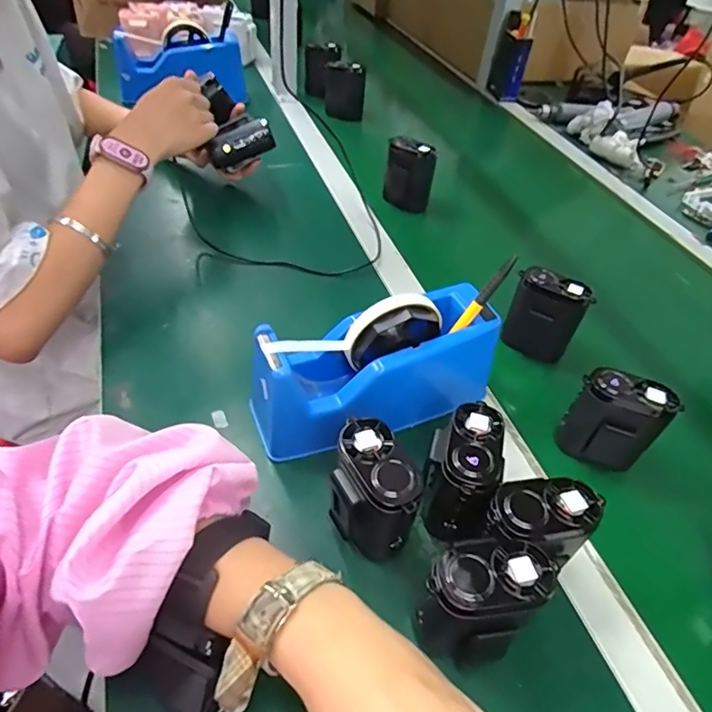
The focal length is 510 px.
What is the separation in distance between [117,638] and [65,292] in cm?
32.4

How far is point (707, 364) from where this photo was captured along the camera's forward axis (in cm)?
66.9

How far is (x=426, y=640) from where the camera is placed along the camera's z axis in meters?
0.314

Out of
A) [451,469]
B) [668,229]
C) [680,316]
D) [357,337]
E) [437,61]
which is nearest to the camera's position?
[451,469]

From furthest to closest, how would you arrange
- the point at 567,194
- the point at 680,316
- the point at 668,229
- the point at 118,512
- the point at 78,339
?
1. the point at 567,194
2. the point at 668,229
3. the point at 680,316
4. the point at 78,339
5. the point at 118,512

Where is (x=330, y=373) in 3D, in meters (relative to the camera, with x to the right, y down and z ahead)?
(-0.022, 0.015, 0.441)

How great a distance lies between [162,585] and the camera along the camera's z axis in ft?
0.810

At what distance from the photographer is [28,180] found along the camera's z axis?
0.529 metres

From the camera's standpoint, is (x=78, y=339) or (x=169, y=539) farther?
(x=78, y=339)

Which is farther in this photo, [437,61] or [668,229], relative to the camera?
[437,61]

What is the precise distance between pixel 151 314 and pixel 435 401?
0.306 metres

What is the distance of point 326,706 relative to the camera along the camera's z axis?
0.219 m

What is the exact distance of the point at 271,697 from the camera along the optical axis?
293 millimetres

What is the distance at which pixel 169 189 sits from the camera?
0.629 m

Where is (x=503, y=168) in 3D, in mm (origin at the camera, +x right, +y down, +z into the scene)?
(332, -419, 1146)

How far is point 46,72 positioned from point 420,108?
125.0 centimetres

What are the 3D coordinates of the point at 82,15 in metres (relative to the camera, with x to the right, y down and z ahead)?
(-0.596, -0.740, 1.148)

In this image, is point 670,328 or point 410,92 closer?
point 670,328

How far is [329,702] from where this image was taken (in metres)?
0.219

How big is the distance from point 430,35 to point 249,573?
1605 mm

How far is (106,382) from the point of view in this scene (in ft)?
1.504

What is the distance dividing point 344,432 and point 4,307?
29.9 centimetres

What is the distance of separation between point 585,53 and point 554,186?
39.7cm
